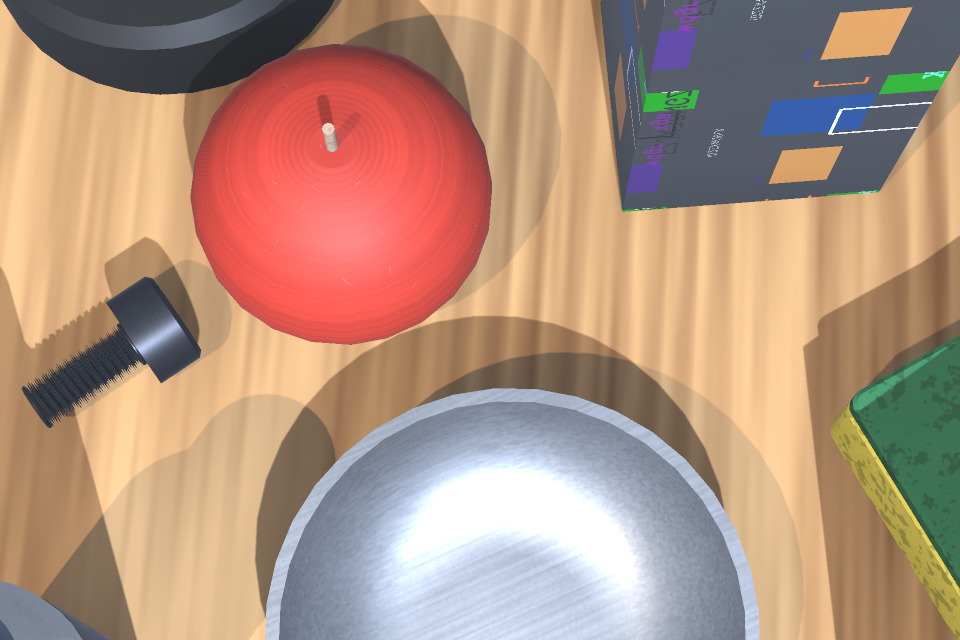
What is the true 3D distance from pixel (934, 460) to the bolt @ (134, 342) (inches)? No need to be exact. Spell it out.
Seven inches
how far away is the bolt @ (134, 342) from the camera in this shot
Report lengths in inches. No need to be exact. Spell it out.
Seventeen inches
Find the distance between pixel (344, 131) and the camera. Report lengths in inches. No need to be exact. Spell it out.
Sixteen inches
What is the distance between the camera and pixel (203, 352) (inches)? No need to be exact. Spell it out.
Eighteen inches
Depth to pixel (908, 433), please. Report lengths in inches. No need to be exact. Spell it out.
Seventeen inches
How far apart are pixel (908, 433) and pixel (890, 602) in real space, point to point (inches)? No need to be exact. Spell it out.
Two inches
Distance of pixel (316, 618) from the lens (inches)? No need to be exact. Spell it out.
Seventeen inches
